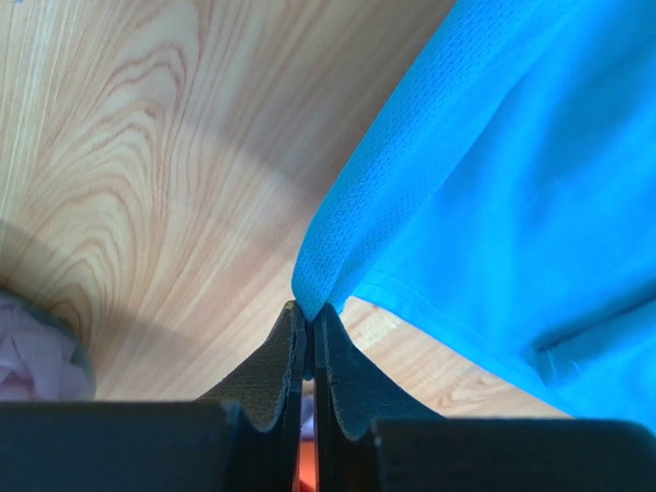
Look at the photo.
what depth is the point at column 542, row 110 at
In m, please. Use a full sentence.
Judging by eye, the point at column 542, row 110 is 0.155 metres from the camera.
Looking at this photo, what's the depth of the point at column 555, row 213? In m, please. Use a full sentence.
The point at column 555, row 213 has a depth from the camera of 0.178 metres.
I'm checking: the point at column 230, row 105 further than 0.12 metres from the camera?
yes
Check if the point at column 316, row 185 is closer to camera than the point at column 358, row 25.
no
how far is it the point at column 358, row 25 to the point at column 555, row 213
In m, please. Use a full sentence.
A string stretched from the point at column 358, row 25 to the point at column 555, row 213 would measure 0.097 metres.
